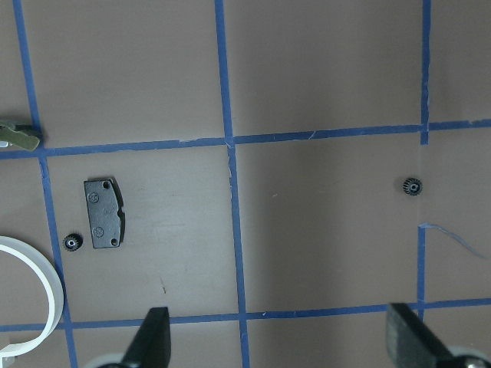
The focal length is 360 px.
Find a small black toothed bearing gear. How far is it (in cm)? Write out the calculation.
Pixel: (413, 185)
Endpoints: (403, 187), (422, 187)
Size in pixels = 422 - 403 = 19 px
Real size ≈ 2.3 cm
Depth = focal length × real size / size in pixels = 360 × 2.3 / 19 = 43.6 cm
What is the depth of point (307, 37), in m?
0.424
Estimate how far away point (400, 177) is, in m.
0.451
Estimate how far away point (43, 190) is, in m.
0.457
